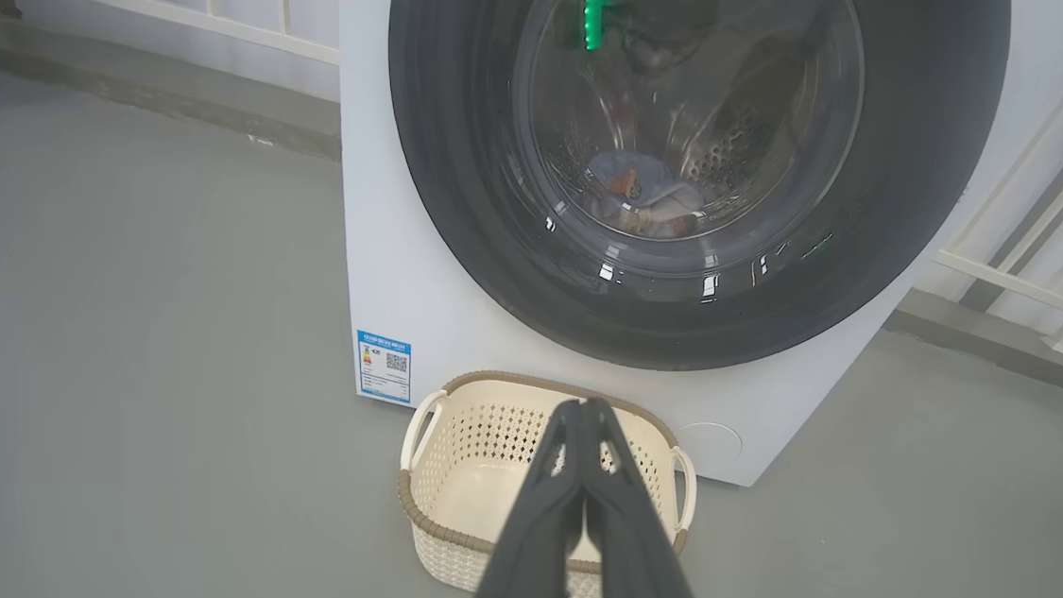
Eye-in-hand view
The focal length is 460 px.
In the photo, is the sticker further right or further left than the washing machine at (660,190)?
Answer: Left
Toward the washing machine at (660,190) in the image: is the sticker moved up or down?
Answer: Up
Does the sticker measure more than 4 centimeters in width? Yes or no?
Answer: Yes
